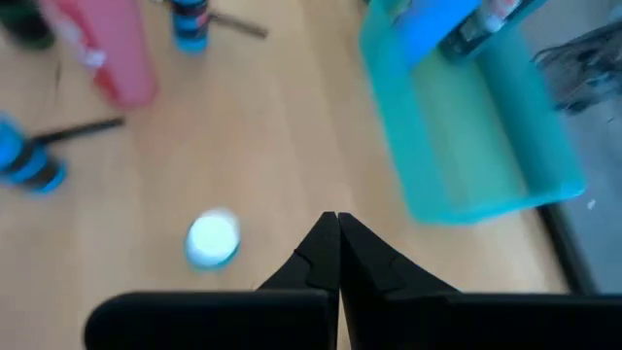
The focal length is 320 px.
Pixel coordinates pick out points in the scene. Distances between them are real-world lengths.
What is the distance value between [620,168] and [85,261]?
2496 mm

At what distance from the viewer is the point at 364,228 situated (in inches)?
3.56

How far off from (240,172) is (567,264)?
388 millimetres

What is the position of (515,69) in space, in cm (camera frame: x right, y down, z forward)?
(24.8, -12.4, 37.7)

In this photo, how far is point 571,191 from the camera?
0.33 m

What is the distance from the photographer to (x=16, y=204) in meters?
0.23

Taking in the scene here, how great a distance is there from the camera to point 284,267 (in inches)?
2.67

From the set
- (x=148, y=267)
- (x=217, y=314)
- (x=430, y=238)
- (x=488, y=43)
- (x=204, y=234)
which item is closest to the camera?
(x=217, y=314)

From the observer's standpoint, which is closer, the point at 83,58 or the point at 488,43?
the point at 83,58

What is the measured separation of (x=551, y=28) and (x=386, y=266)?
262.4 cm

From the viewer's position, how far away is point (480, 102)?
40.8 cm

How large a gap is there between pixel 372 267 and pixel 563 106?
175.0 cm

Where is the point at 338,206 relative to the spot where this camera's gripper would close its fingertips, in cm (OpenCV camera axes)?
(1.8, 1.5, 20.0)

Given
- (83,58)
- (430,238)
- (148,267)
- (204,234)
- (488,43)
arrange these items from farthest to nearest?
(488,43), (430,238), (148,267), (83,58), (204,234)

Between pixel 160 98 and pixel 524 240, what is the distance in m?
0.42

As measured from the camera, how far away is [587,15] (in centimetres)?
215.7

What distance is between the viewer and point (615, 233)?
1634 millimetres

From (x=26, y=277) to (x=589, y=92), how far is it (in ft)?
6.19

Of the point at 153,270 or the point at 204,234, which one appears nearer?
the point at 204,234

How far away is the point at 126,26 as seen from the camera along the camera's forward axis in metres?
0.20

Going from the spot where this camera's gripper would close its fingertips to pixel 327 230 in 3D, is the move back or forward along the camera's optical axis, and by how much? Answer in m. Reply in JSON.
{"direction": "back", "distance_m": 0.021}

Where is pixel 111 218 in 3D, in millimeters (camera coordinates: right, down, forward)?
(-157, 36, 247)

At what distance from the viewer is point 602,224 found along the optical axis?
1624mm

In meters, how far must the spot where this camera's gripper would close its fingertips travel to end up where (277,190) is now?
0.19

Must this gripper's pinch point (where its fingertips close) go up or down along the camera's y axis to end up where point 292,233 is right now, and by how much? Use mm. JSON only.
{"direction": "down", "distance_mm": 37}

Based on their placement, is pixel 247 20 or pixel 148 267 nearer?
pixel 148 267

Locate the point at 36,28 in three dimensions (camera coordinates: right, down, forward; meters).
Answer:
(-0.216, -0.114, 0.248)
